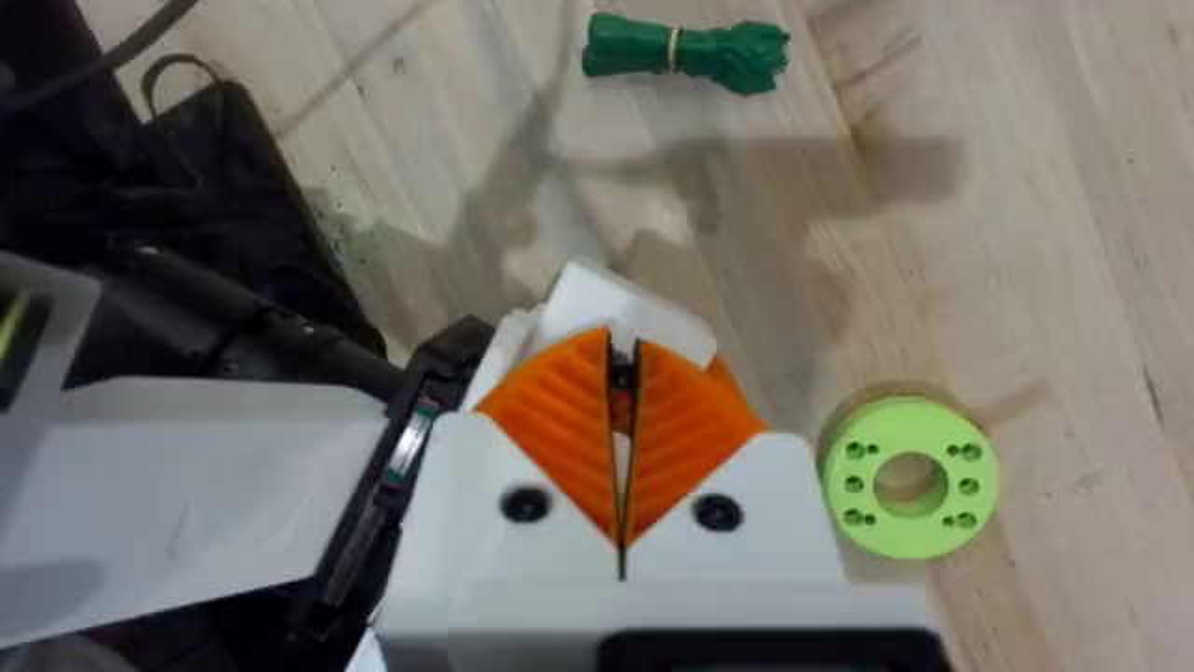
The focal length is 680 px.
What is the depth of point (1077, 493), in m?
0.36
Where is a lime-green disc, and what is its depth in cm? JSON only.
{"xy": [909, 475], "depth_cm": 36.4}
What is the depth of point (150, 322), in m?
0.20
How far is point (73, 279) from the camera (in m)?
0.12
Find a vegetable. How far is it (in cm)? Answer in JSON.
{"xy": [681, 47], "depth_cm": 32.0}
